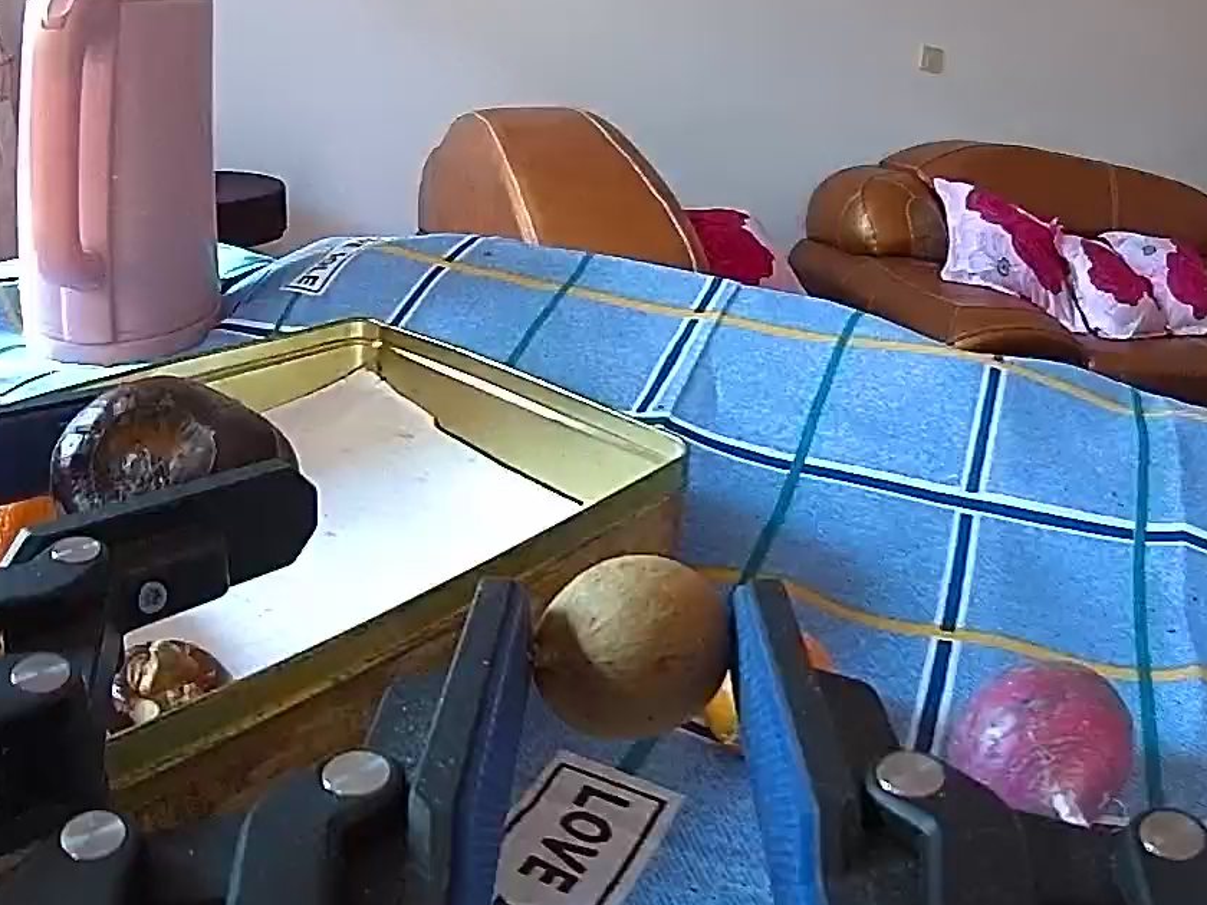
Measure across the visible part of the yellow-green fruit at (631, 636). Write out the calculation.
True size ≈ 2.6 cm
Edge pixels: (631, 555), (631, 737)
Size in the image = 737 − 555 = 182 px
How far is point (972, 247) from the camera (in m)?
2.287
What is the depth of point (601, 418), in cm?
33.8
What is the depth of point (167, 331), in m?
0.480
